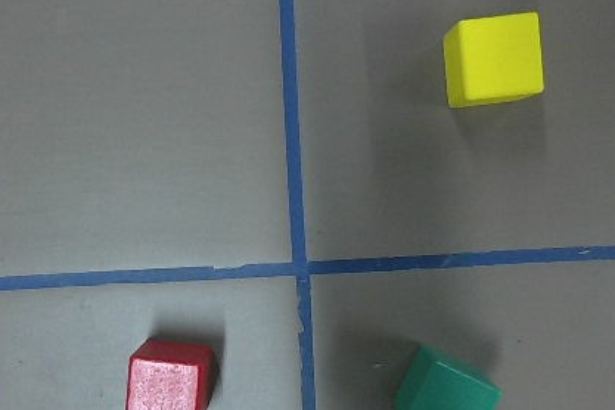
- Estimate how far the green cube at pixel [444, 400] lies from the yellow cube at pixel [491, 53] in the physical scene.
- Around 8.8 in, point to point.
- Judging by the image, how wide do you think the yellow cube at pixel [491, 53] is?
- That'd be about 2.3 in.
